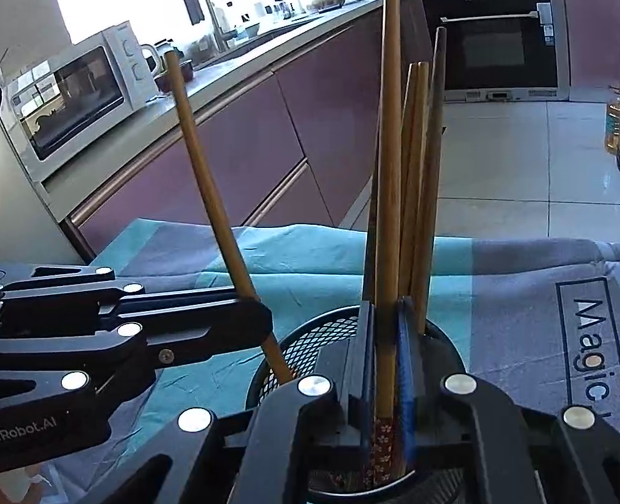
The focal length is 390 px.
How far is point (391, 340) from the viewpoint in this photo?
113mm

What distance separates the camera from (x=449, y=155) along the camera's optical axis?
5.637 ft

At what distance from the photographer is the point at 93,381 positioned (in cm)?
8.5

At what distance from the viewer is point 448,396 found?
0.242 feet

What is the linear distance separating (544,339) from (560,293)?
0.126 ft

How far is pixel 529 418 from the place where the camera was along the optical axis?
6.7cm

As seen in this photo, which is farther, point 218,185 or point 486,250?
point 218,185

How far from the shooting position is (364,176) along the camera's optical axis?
1.574 m

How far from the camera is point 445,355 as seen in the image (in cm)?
9.2

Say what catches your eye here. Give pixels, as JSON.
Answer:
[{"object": "black mesh holder", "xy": [441, 491]}]

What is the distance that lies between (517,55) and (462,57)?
332 millimetres

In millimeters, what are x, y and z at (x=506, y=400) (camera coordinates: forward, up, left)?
(69, -32, -40)

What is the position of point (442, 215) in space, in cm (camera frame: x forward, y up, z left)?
(142.6, 14.1, -51.3)

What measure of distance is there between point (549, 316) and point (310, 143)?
1087mm

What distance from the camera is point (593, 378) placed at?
0.172 metres

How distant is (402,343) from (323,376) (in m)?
0.024

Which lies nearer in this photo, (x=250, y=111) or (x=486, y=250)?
(x=486, y=250)

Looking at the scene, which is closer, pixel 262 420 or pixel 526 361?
pixel 262 420
